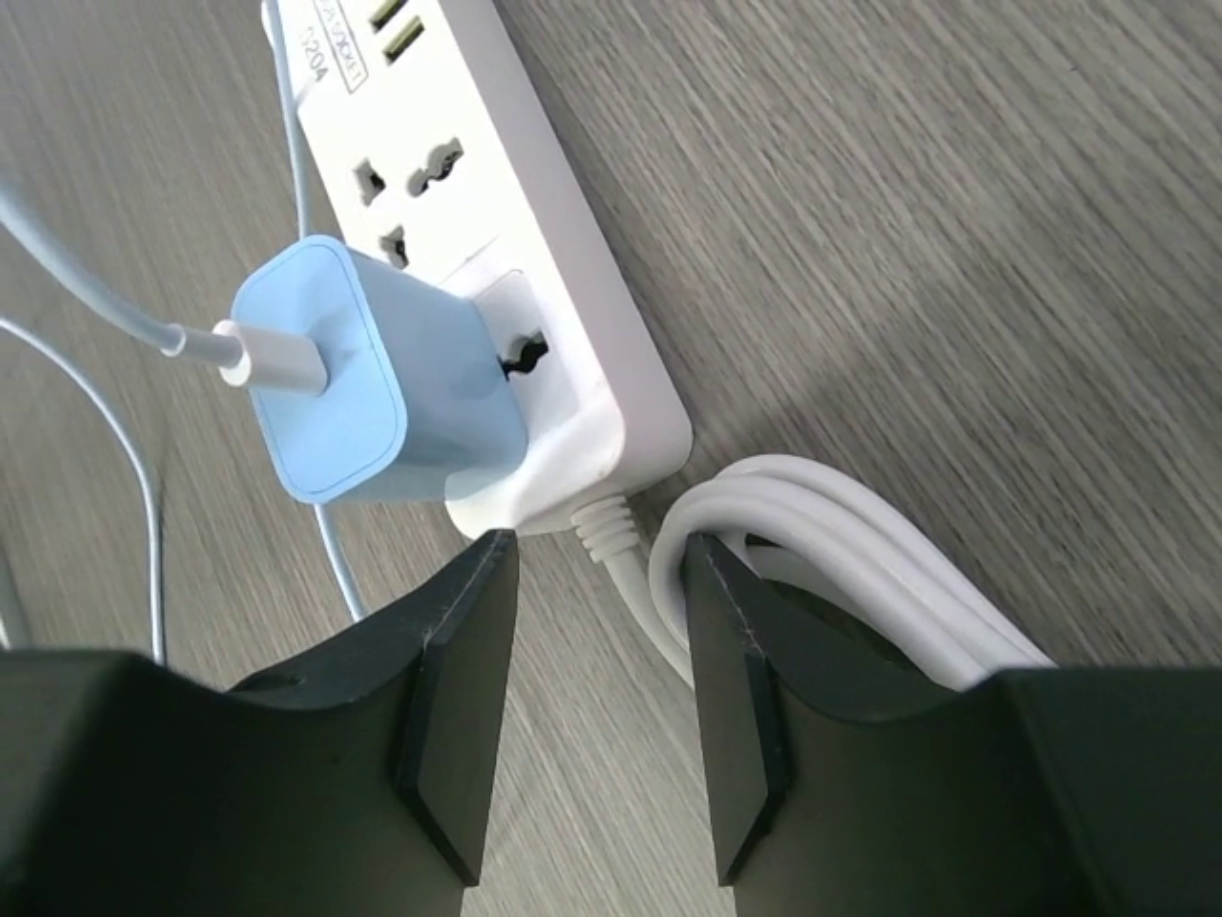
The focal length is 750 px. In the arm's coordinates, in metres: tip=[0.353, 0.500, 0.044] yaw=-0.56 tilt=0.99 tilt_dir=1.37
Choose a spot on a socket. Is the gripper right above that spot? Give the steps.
Socket: pixel (417, 94)
Going straight down, the gripper lands at: (609, 546)
Gap right in the picture ~ -0.041 m
Gap up in the picture ~ 0.098 m
Picture right, in the arm's axes = (cos(yaw), sin(yaw)) = (cos(-0.56), sin(-0.56)) = (0.847, -0.531)
Picture up, in the arm's axes = (-sin(yaw), cos(yaw)) = (0.531, 0.847)
Move = gap right * picture right + gap up * picture up = -0.041 * (0.847, -0.531) + 0.098 * (0.531, 0.847) = (0.017, 0.105) m
Goal = tip + move = (0.353, 0.500) + (0.017, 0.105) = (0.370, 0.605) m
Length of the move = sqrt(0.017**2 + 0.105**2) = 0.106 m
Lined up (within 0.02 m)? 0.106 >= 0.02, so no
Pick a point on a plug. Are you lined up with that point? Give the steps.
Plug: pixel (413, 419)
Going straight down, the gripper lands at: (609, 546)
Gap right in the picture ~ -0.006 m
Gap up in the picture ~ 0.022 m
Picture right, in the arm's axes = (cos(yaw), sin(yaw)) = (cos(-0.56), sin(-0.56)) = (0.847, -0.531)
Picture up, in the arm's axes = (-sin(yaw), cos(yaw)) = (0.531, 0.847)
Move = gap right * picture right + gap up * picture up = -0.006 * (0.847, -0.531) + 0.022 * (0.531, 0.847) = (0.007, 0.022) m
Goal = tip + move = (0.353, 0.500) + (0.007, 0.022) = (0.360, 0.522) m
Length of the move = sqrt(0.007**2 + 0.022**2) = 0.023 m
Lined up (within 0.02 m)? 0.023 >= 0.02, so no
